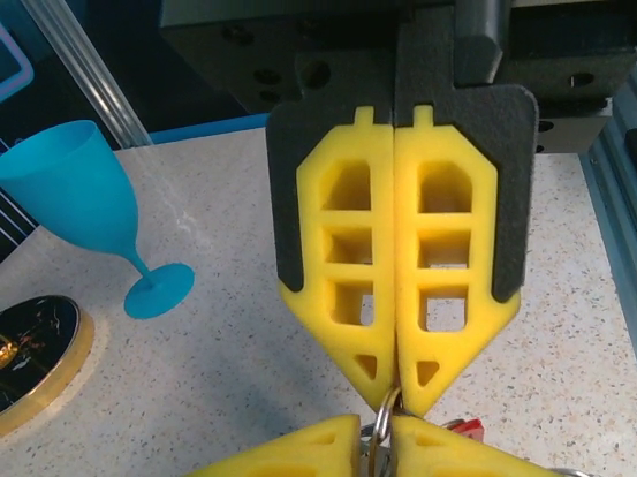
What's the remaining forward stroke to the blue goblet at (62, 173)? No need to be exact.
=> roughly 0.25 m
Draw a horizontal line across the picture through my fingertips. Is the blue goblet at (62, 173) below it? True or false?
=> false
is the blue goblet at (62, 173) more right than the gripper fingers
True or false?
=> false
